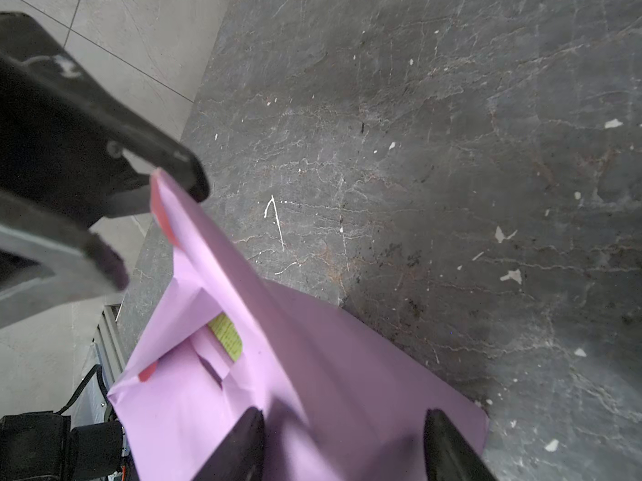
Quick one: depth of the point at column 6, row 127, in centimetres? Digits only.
12.1

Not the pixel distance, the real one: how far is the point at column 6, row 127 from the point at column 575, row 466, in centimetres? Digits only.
26.9

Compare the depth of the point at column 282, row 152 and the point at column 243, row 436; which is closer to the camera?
point at column 243, row 436

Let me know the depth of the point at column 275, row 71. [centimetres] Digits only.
40.7

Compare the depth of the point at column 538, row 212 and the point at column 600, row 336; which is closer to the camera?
point at column 600, row 336

